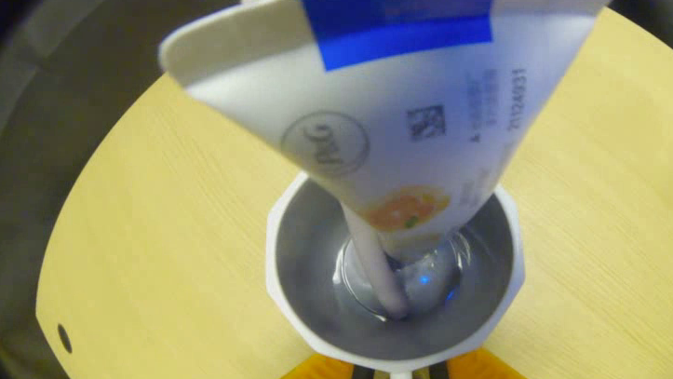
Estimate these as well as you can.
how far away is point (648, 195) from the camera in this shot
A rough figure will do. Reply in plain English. Its depth is about 0.16 m.
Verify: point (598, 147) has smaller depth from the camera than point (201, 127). Yes
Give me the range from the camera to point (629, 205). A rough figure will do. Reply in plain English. About 0.16 m from the camera.
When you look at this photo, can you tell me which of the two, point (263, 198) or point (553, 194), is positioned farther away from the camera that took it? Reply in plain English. Point (263, 198) is further.
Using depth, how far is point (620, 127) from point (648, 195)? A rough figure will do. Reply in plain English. Roughly 0.09 m.
